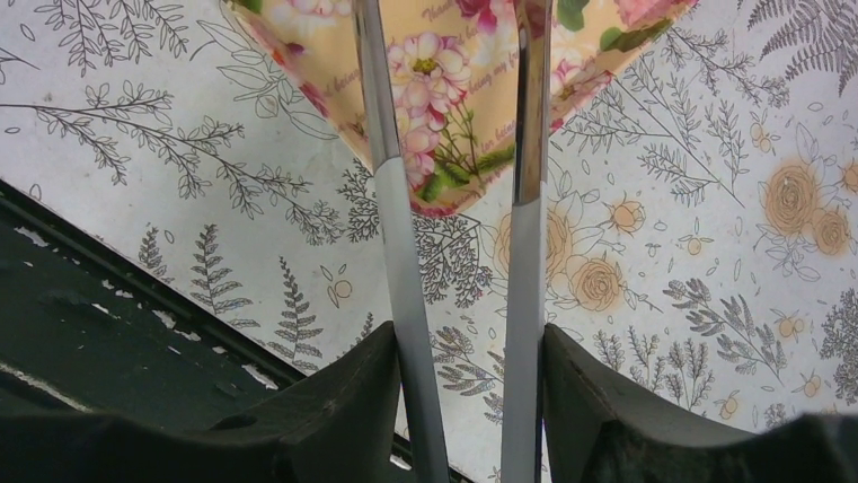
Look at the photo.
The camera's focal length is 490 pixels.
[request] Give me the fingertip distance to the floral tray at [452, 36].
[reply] The gap is 13.5 centimetres.
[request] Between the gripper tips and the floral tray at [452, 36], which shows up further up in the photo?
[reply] In the photo, the floral tray at [452, 36] appears further up.
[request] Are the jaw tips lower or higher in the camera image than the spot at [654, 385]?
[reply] The jaw tips are higher in the camera image.
